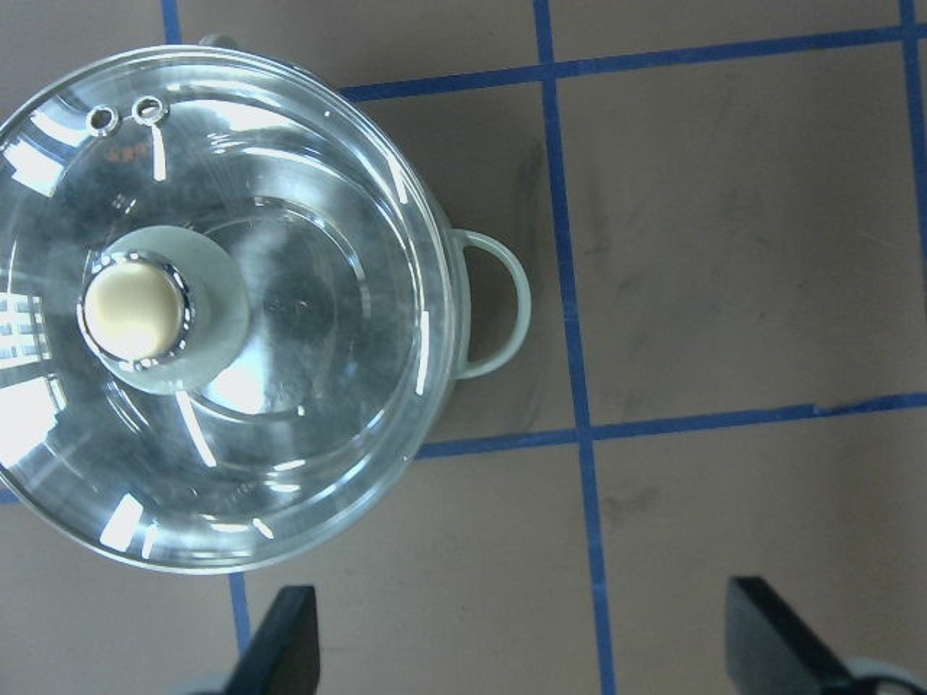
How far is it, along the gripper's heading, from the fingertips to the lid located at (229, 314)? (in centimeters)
About 12.2 cm.
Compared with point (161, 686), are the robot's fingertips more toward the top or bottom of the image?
Top.
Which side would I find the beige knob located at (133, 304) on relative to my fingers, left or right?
Left.
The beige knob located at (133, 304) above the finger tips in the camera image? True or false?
True.
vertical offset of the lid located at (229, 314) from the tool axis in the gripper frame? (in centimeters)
Up: 6.1 cm.
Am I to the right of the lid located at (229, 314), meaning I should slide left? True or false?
True.
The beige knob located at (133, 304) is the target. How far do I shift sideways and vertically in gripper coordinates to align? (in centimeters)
Left: 13.6 cm, up: 6.6 cm.
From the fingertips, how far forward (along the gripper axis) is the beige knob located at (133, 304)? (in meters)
About 0.096 m.
